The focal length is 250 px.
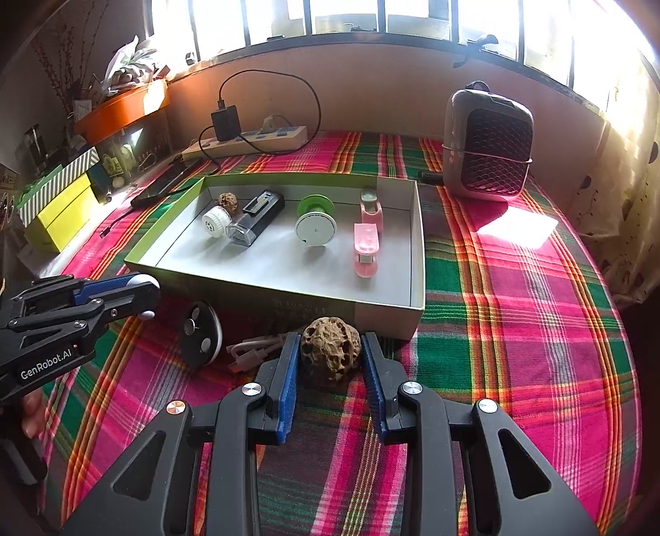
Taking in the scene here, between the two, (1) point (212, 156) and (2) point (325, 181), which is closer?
(2) point (325, 181)

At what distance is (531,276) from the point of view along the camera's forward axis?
0.587 ft

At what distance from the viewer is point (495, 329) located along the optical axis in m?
0.151

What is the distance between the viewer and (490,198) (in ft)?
0.830

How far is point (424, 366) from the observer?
14.0 centimetres

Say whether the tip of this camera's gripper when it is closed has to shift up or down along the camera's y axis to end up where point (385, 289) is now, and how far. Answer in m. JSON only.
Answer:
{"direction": "up", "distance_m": 0.027}

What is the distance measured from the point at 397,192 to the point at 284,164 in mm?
196

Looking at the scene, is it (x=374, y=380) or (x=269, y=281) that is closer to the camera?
(x=374, y=380)

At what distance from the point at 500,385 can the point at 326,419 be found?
0.110 meters

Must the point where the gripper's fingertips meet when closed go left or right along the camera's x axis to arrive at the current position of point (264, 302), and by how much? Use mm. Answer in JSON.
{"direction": "left", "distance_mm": 41}

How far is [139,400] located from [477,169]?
0.377 meters

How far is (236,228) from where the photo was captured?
20.9 cm

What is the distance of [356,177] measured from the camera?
23.0 cm

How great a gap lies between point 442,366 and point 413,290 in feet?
0.178

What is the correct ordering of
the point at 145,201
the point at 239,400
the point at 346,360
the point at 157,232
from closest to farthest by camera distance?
the point at 239,400 → the point at 346,360 → the point at 157,232 → the point at 145,201

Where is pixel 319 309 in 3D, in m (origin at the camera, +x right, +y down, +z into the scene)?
(-0.005, 0.019, 0.145)

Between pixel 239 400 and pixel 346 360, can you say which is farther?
pixel 346 360

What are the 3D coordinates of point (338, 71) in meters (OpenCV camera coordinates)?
(0.020, -0.394, 0.371)

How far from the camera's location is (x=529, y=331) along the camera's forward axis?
0.144 metres

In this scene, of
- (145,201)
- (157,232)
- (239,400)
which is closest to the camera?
(239,400)

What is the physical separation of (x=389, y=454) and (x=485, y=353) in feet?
0.297

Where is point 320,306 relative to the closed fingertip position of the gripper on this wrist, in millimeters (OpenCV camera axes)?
(-6, -19, 14)

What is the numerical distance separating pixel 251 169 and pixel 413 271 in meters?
0.291

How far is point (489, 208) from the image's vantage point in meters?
0.255

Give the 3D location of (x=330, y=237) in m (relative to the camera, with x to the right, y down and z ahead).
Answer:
(0.002, -0.032, 0.208)

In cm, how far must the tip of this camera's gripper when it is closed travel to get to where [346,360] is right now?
2.6

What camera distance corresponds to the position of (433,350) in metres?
0.147
